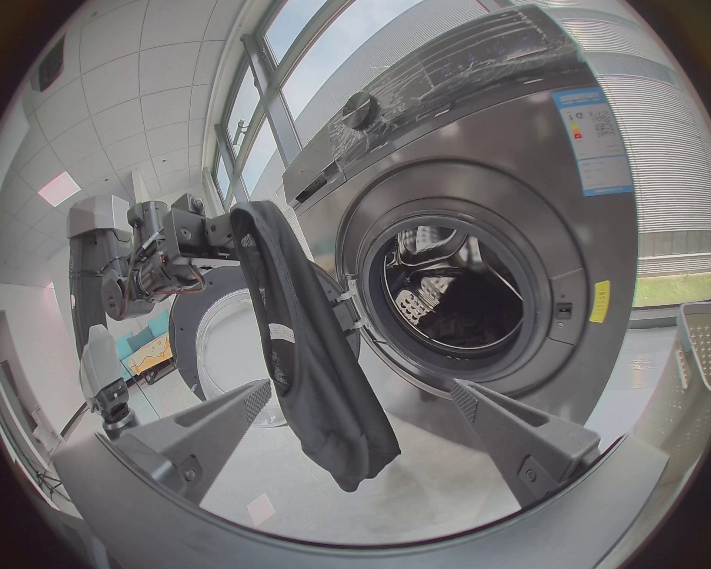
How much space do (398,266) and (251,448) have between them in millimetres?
973

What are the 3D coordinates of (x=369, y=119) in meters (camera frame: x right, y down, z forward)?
(0.018, -0.228, 0.217)

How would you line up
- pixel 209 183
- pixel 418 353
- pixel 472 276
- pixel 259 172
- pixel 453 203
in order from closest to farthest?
pixel 453 203
pixel 418 353
pixel 472 276
pixel 259 172
pixel 209 183

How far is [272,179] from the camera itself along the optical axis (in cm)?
165.9

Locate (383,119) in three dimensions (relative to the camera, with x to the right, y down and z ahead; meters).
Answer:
(0.036, -0.218, 0.206)

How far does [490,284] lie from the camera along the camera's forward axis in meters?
0.474

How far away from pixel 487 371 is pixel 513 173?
310 mm

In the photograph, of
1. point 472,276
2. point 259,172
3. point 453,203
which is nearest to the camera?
point 453,203

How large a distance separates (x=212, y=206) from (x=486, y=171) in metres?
4.200

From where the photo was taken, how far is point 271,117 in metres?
1.074

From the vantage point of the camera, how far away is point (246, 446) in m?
0.610

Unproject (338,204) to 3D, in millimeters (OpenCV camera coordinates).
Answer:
(-33, -147, 342)

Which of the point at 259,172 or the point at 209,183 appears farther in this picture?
the point at 209,183

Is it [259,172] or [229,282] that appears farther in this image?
[259,172]

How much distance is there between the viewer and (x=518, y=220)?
0.173 metres

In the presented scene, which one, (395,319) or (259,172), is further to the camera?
(259,172)

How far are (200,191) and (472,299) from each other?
4587 mm

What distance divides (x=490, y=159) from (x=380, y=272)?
0.294 meters

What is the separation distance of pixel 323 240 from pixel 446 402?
469 mm

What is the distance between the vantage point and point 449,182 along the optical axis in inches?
8.18

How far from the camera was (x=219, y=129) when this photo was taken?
6.131 ft

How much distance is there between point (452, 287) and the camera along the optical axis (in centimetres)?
56.3

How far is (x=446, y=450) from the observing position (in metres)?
0.412
